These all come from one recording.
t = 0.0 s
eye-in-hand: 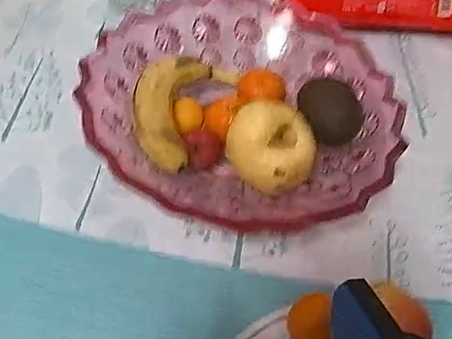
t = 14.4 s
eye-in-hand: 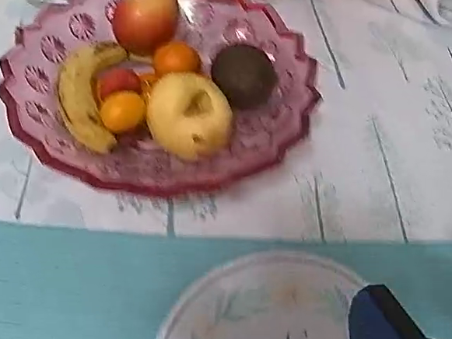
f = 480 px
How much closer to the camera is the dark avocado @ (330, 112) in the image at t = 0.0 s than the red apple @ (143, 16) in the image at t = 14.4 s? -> 6.6 cm
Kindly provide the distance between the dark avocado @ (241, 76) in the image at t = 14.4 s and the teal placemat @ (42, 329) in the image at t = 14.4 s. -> 25.7 cm
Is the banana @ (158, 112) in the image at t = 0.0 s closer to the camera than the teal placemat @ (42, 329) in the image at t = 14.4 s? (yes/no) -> No
